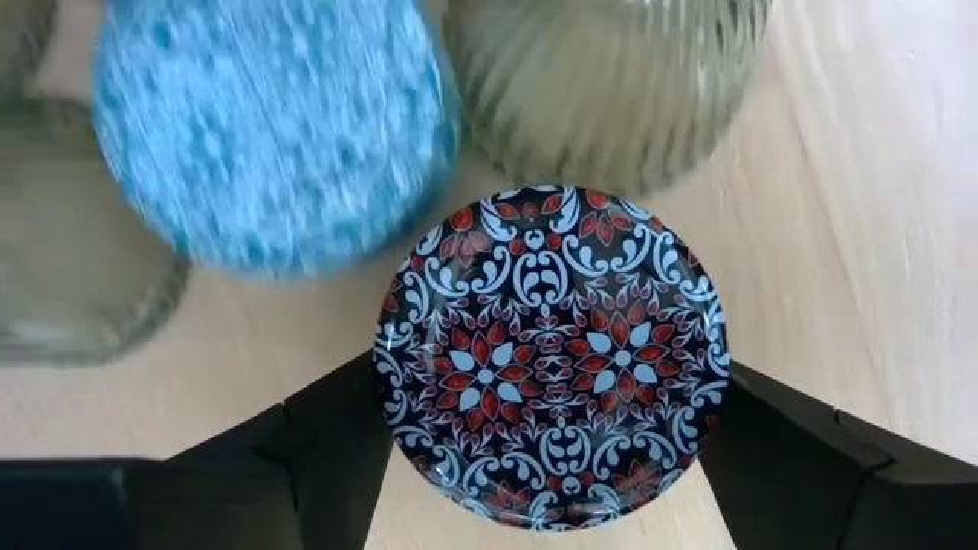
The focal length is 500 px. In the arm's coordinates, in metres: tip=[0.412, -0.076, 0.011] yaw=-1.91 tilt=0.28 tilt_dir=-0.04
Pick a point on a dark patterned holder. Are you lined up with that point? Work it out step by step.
Dark patterned holder: pixel (553, 356)
Where the gripper would land: (539, 365)
Error right in the picture: about 0.002 m
Error up in the picture: about 0.008 m
Picture right, in the arm's axes = (cos(yaw), sin(yaw)) = (cos(-1.91), sin(-1.91)) = (-0.333, -0.943)
Picture up, in the arm's axes = (-sin(yaw), cos(yaw)) = (0.943, -0.333)
Move = error right * picture right + error up * picture up = 0.002 * (-0.333, -0.943) + 0.008 * (0.943, -0.333) = (0.007, -0.005) m
Goal = tip + move = (0.412, -0.076) + (0.007, -0.005) = (0.419, -0.081) m
Length of the move = sqrt(0.007^2 + (-0.005)^2) = 0.009 m
Lined up (within 0.02 m)? 0.009 < 0.02, so yes
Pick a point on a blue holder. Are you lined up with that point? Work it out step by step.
Blue holder: pixel (269, 130)
Where the gripper would land: (539, 365)
Error right in the picture: about -0.047 m
Error up in the picture: about 0.047 m
Picture right, in the arm's axes = (cos(yaw), sin(yaw)) = (cos(-1.91), sin(-1.91)) = (-0.333, -0.943)
Picture up, in the arm's axes = (-sin(yaw), cos(yaw)) = (0.943, -0.333)
Move = error right * picture right + error up * picture up = -0.047 * (-0.333, -0.943) + 0.047 * (0.943, -0.333) = (0.060, 0.029) m
Goal = tip + move = (0.412, -0.076) + (0.060, 0.029) = (0.472, -0.047) m
Length of the move = sqrt(0.060^2 + 0.029^2) = 0.067 m
Lined up (within 0.02 m)? 0.067 >= 0.02, so no
